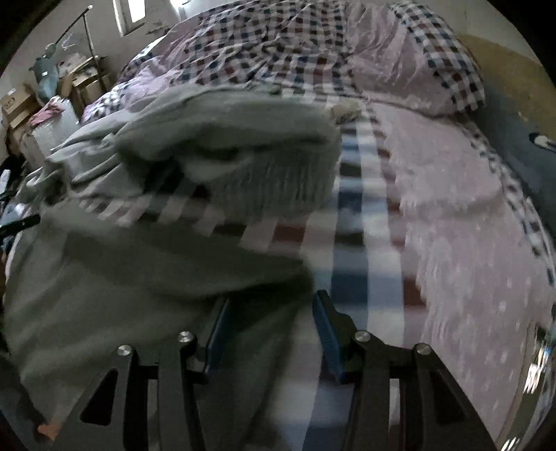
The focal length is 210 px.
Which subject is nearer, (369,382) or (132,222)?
(369,382)

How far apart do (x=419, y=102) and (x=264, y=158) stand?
1.582 ft

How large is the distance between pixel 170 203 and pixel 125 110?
1.604ft

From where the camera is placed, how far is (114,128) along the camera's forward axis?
1.077 feet

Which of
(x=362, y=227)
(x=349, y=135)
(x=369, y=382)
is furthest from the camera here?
(x=349, y=135)

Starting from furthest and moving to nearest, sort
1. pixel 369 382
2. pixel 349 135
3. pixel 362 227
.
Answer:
pixel 349 135, pixel 362 227, pixel 369 382

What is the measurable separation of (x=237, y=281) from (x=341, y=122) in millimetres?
289

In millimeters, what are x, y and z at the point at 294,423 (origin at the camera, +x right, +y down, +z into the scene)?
(11, 100, 84)

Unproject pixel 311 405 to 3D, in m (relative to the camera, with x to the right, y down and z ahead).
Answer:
(0.020, 0.090, 0.090)

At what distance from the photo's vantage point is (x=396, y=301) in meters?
0.119

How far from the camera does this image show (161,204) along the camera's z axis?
0.687 ft

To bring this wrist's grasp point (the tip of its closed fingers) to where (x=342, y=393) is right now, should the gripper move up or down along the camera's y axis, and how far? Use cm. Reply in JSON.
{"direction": "down", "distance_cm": 4.8}

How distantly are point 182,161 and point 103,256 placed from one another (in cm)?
10.8

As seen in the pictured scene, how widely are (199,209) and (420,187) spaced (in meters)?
0.239

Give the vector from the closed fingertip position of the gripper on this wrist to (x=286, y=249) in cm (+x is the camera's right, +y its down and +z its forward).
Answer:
(0.8, -3.0, 3.2)

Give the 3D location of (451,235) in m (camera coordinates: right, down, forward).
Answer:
(0.170, -0.005, 0.152)

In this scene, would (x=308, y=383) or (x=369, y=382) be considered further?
(x=308, y=383)

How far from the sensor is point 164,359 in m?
0.061

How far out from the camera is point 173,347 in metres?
0.069

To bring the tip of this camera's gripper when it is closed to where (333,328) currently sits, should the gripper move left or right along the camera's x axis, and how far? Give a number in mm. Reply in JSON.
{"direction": "right", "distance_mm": 24}

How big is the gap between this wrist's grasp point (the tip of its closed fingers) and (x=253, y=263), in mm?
28

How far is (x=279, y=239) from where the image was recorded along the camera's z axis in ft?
0.555

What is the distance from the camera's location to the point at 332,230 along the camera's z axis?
171 mm

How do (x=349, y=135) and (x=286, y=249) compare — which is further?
(x=349, y=135)

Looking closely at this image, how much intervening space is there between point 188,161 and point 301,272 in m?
0.126

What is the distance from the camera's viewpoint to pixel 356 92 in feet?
1.260

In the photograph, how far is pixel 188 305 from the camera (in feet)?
0.408
